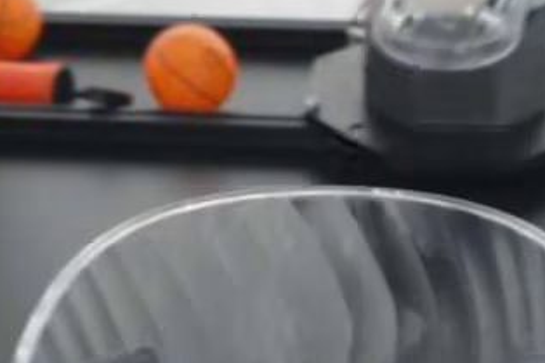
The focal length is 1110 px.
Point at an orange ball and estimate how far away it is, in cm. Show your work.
Pixel: (191, 66)
Edge pixels: (144, 68), (238, 68)
Size in pixels = 238 - 144 = 94 px
Physical size ~ 6.3 cm
Depth = focal length * physical size / size in pixels = 1110 * 6.3 / 94 = 74.4 cm
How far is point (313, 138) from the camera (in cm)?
72.9
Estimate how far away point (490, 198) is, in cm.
67.4
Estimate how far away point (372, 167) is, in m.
0.705
